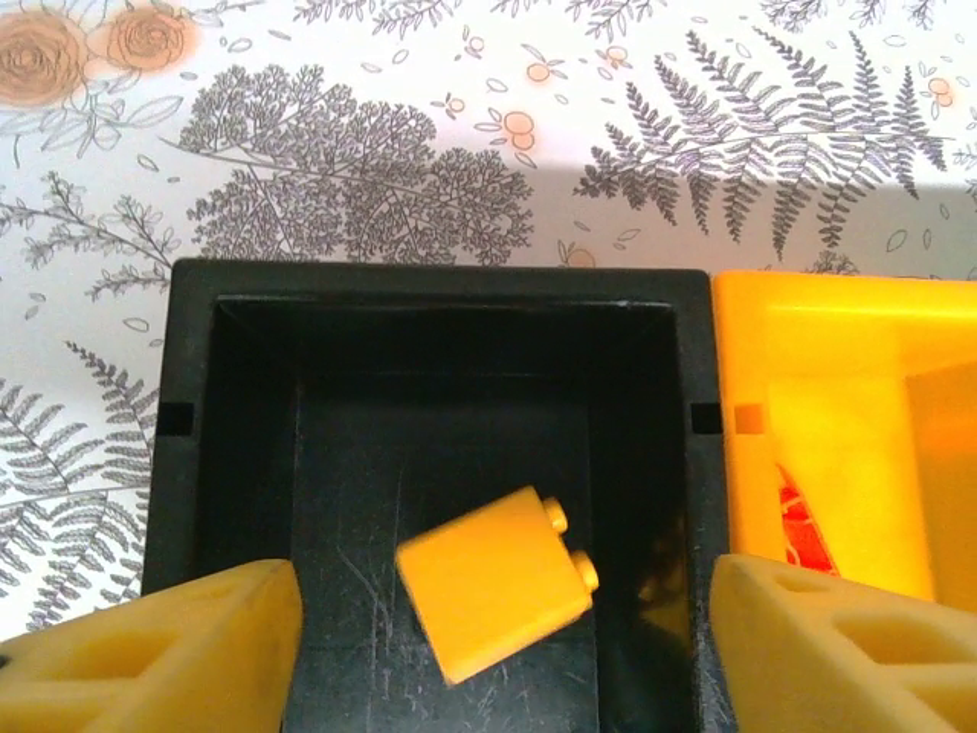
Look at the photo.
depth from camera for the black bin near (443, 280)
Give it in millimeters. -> Approx. 131 mm
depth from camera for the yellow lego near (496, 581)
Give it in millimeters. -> Approx. 159 mm
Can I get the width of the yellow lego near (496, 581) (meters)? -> Approx. 0.043 m
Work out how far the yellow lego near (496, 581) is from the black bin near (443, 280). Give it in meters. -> Approx. 0.082 m
